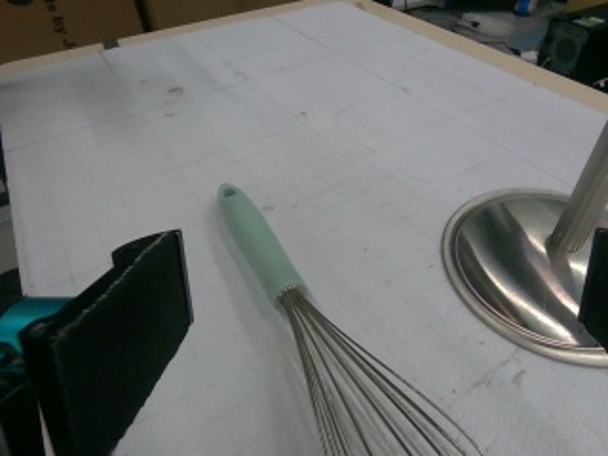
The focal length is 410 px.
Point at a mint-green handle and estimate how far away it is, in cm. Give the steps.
Pixel: (276, 274)
Opposite edges: (239, 248), (270, 230)
Apparent size = √((270 - 239)² + (248 - 230)²) = 36 px
Real size ≈ 2.2 cm
Distance = focal length × real size / apparent size = 410 × 2.2 / 36 = 25.1 cm
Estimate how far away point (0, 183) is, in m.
1.362
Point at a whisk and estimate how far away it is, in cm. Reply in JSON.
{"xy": [377, 417], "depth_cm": 19.8}
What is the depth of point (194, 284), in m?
0.259
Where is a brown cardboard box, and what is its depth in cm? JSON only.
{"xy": [50, 25], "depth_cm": 159.7}
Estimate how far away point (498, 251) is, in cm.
26.7
